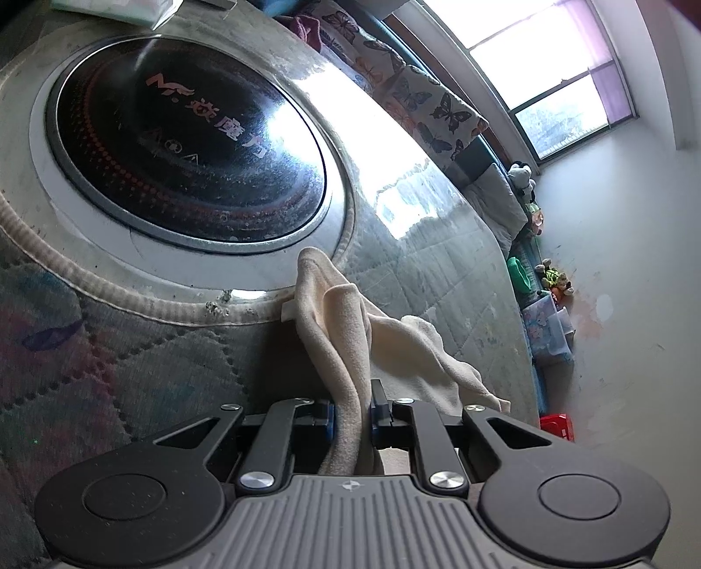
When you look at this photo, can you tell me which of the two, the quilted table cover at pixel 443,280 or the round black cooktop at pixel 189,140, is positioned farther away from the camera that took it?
the quilted table cover
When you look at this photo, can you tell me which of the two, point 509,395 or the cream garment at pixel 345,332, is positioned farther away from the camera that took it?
point 509,395
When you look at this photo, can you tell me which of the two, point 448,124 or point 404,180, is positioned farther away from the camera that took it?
point 448,124
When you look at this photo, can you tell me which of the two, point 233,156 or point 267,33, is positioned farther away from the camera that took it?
point 267,33
